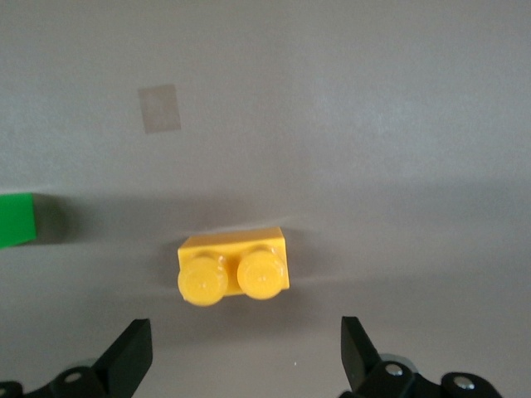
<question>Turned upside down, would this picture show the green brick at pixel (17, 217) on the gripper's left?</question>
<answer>No.</answer>
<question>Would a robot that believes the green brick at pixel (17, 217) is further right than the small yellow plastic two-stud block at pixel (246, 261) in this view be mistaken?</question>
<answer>Yes.</answer>
